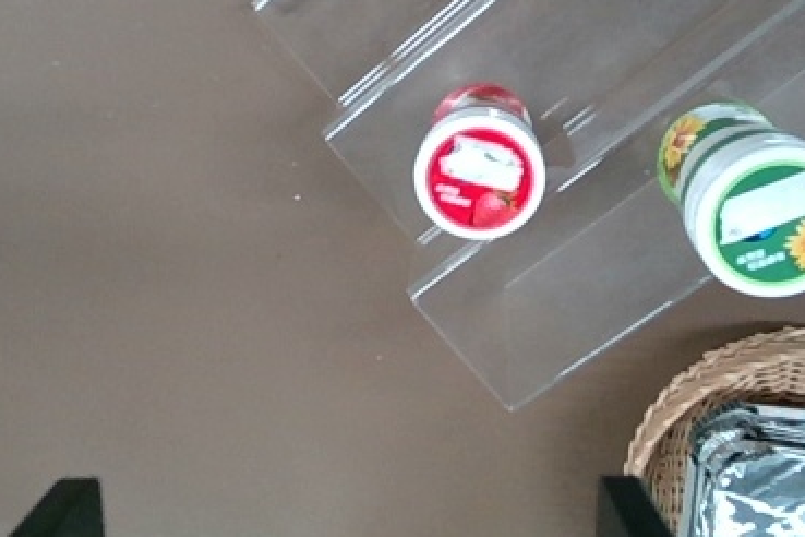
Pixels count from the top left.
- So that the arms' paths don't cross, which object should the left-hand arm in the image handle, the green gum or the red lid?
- the red lid
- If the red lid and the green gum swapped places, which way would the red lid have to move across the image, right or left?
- right
